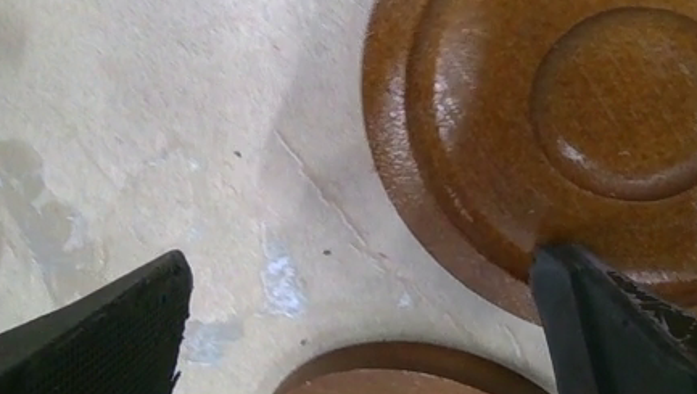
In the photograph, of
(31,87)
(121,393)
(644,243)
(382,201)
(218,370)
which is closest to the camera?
(121,393)

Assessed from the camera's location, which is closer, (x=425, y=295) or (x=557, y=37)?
(x=557, y=37)

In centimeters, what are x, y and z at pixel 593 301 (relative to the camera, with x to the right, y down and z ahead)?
(4.4, 1.9, 12.2)

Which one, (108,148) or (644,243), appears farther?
(108,148)

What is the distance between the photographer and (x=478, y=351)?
0.586 ft

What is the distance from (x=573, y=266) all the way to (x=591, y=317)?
13 mm

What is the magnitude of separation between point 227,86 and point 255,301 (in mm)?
62

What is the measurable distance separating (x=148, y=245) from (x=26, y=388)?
11.1cm

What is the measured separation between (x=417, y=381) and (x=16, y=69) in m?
0.132

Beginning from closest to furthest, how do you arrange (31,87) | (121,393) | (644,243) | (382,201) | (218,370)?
1. (121,393)
2. (644,243)
3. (382,201)
4. (31,87)
5. (218,370)

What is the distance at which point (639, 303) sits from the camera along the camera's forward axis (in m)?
0.107

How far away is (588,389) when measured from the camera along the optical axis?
0.127m

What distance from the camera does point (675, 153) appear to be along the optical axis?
133 mm

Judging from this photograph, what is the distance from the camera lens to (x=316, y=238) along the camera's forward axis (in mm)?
180

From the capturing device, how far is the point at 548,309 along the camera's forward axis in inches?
5.75

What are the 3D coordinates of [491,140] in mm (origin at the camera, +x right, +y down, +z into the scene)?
(31, -12, 145)

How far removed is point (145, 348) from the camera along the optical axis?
12.9 centimetres

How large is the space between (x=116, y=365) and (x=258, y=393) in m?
0.101

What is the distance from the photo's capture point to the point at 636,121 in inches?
5.26

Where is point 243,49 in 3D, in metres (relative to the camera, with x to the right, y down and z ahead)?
(-0.024, -0.035, 0.162)

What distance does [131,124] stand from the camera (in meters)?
0.183

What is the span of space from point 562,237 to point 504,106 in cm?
3.2

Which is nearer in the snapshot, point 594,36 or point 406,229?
point 594,36
